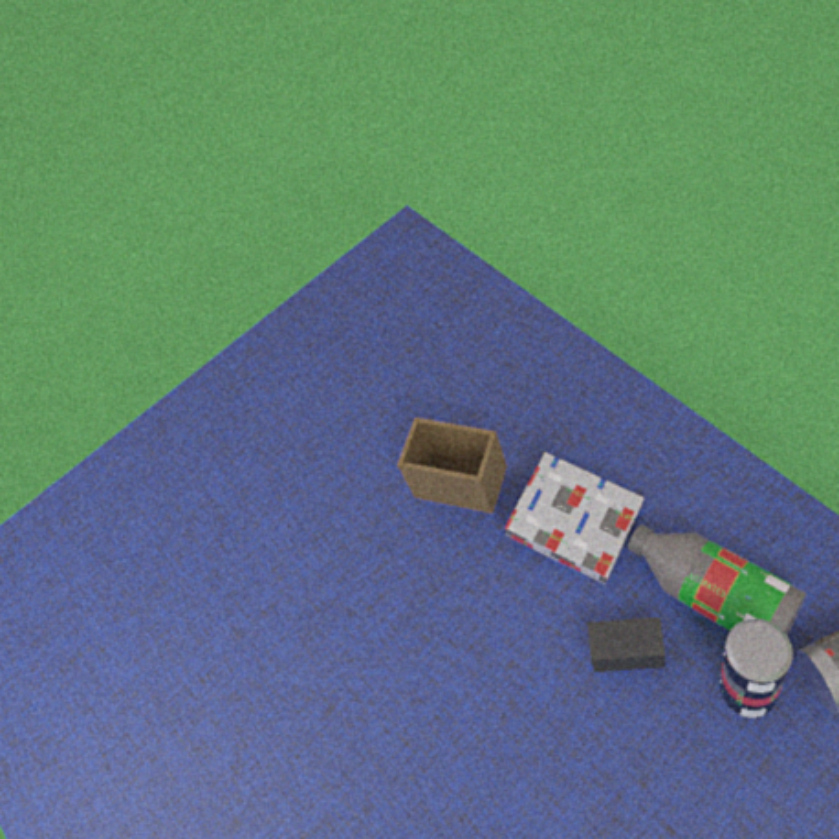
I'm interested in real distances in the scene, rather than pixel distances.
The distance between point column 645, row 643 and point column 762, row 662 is 13.9 cm.
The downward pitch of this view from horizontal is 57°.
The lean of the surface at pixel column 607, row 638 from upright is 90°.
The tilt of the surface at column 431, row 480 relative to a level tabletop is 89°.
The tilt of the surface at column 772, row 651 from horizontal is 0°.
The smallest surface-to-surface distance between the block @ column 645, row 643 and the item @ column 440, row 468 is 17.3 cm.
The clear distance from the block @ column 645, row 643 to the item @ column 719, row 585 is 2.8 cm.
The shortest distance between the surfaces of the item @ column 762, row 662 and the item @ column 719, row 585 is 0.6 cm.
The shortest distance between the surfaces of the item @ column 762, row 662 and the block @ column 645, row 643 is 5.2 cm.
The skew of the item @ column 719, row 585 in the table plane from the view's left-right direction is 38°.
